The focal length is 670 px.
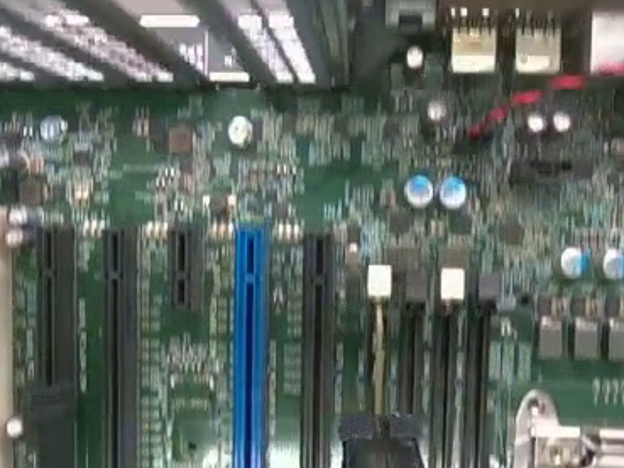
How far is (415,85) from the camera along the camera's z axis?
0.201 meters

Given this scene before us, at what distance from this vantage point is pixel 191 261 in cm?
20.3

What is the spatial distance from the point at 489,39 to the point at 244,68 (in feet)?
0.226

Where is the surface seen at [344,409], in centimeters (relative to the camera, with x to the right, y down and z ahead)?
(1.0, 5.5, 20.7)

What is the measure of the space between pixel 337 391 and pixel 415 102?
0.302ft

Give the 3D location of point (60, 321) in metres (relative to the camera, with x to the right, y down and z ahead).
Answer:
(-0.078, 0.027, 0.210)

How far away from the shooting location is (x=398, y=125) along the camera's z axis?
201mm

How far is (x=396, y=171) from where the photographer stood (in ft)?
0.666

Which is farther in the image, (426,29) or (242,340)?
(242,340)

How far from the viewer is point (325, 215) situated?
0.673ft

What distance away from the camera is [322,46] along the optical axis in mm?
151

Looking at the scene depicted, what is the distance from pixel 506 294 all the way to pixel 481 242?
18 millimetres

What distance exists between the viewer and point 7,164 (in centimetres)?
20.2

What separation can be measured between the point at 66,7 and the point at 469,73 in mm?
110

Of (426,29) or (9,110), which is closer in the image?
(426,29)

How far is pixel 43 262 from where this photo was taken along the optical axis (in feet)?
0.673

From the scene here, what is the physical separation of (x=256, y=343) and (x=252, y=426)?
1.02 inches

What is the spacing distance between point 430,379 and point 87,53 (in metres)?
0.132

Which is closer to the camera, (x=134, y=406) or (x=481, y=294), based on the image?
(x=481, y=294)

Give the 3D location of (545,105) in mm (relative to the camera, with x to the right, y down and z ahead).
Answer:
(69, -38, 192)

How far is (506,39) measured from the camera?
189 mm
